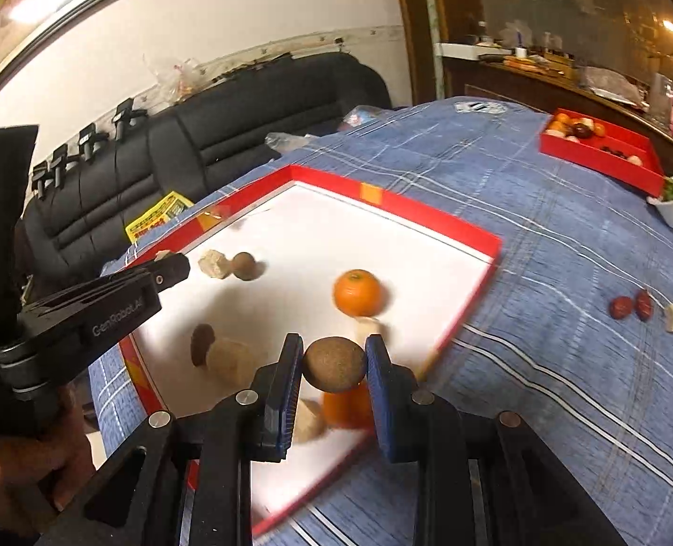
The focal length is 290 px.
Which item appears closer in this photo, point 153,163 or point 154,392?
point 154,392

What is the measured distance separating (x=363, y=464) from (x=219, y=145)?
115.7 centimetres

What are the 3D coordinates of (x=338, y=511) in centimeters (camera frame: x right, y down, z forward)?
(0.2, 12.7, 11.6)

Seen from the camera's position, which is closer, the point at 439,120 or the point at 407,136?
the point at 407,136

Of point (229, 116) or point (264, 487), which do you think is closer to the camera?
point (264, 487)

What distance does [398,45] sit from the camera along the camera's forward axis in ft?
3.99

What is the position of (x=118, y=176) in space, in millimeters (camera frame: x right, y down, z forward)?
(-855, -383, 859)

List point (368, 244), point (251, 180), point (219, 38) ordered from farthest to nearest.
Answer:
1. point (219, 38)
2. point (251, 180)
3. point (368, 244)

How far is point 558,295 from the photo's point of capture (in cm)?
18.3

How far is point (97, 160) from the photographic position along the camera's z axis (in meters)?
0.81

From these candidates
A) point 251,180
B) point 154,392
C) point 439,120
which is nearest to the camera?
point 154,392

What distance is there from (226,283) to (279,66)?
1195mm

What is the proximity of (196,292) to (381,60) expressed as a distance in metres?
1.57

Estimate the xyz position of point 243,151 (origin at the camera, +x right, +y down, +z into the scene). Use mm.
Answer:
(-366, -483, 1039)

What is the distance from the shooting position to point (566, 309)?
0.17 metres

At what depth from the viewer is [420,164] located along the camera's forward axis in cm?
35.0

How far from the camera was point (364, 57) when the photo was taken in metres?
1.20

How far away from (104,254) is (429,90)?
1.69 meters

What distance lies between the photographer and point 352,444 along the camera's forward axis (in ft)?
0.46

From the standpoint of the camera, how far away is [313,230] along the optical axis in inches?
10.91

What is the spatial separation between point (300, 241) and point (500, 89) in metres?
0.97

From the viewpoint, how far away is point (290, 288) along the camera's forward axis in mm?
228

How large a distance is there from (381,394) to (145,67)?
1434 millimetres
